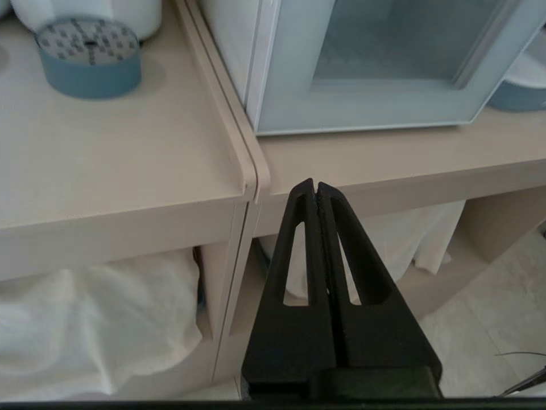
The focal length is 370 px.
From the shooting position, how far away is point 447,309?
1.484 m

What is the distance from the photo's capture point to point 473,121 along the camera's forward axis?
2.089ft

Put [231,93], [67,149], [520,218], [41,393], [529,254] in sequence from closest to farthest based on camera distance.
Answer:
1. [67,149]
2. [231,93]
3. [41,393]
4. [520,218]
5. [529,254]

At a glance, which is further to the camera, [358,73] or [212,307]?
[212,307]

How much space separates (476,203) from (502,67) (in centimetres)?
67.5

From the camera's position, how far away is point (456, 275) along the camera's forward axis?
41.74 inches

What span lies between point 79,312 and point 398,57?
650mm

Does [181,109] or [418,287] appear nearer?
[181,109]

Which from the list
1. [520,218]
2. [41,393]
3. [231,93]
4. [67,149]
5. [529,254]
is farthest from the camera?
[529,254]

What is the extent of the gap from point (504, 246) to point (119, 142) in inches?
41.46

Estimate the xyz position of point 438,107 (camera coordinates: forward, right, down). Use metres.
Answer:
(0.545, 0.246, -0.145)

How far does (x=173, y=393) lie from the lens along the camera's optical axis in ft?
3.232

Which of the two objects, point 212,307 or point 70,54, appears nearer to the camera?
point 70,54

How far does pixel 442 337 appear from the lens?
1.408m

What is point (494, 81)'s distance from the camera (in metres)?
0.537

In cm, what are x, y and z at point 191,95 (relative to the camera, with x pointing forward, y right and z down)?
(52.2, -11.2, -15.2)

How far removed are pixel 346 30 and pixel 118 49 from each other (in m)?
0.284

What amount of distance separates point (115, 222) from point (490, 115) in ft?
2.125

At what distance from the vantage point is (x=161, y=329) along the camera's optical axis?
751mm

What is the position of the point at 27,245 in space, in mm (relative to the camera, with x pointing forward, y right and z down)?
(378, -246, 41)

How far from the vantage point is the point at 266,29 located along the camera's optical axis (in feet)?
1.253

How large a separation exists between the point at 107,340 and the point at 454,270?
0.914 meters

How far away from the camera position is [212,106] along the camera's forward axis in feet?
1.612
